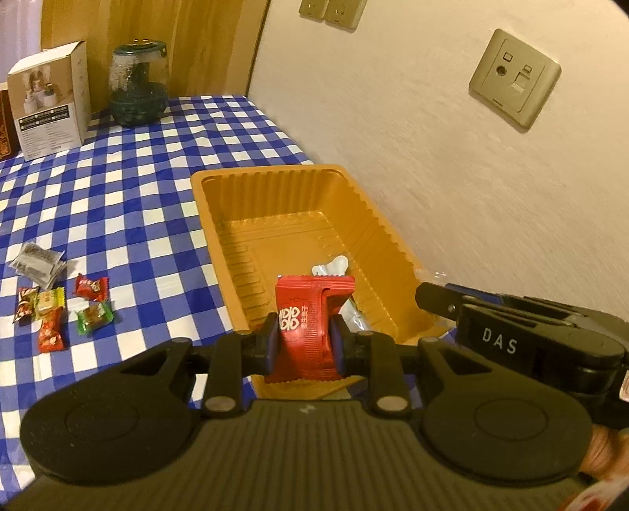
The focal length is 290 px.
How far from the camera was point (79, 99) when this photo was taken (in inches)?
14.31

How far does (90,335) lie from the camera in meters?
0.227

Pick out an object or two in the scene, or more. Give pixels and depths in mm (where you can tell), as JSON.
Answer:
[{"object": "grey sachet", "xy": [39, 263]}, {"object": "orange tray", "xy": [275, 185], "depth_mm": 378}, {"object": "blue checked tablecloth", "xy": [118, 189], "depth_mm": 366}, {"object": "white box", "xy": [51, 102]}, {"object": "red snack packet", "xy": [308, 326], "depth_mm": 138}, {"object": "dark glass jar", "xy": [137, 90]}]

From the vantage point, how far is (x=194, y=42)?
0.504m

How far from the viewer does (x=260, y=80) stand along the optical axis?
62.5 centimetres

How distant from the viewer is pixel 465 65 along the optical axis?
0.255m

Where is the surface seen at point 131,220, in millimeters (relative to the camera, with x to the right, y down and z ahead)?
(-229, -36, 336)

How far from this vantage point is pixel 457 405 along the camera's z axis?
0.054m

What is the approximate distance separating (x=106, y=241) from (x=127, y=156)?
193mm

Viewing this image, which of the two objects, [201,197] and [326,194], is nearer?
[201,197]

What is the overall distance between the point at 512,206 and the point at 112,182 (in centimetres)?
53.7

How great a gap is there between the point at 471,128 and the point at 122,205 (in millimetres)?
459

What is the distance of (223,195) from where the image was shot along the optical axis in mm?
349

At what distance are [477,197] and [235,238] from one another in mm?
300

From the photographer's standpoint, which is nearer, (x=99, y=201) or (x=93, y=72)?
(x=99, y=201)

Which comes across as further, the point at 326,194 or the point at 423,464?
the point at 326,194

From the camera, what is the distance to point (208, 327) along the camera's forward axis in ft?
0.905

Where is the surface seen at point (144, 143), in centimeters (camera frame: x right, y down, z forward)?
(-29.3, -19.1, 45.2)
